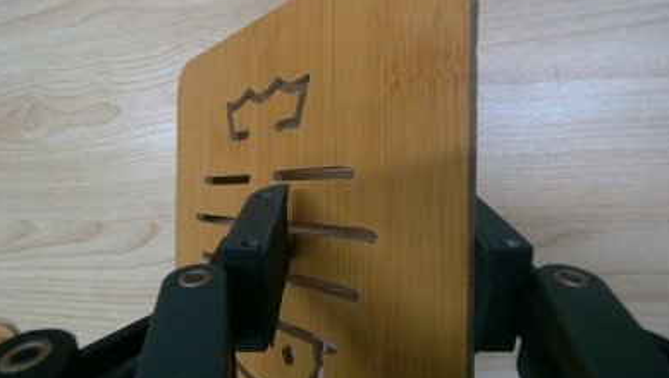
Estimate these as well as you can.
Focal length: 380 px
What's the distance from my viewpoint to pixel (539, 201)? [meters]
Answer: It's roughly 0.135 m from the lens.
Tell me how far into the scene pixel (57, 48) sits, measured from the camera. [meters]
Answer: Depth: 0.195 m.
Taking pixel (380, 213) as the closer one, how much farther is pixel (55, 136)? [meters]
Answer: My estimate is 0.115 m.
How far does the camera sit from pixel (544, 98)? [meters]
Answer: Roughly 0.135 m from the viewpoint.
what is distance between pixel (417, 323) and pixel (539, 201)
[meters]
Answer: About 0.087 m, straight-line.
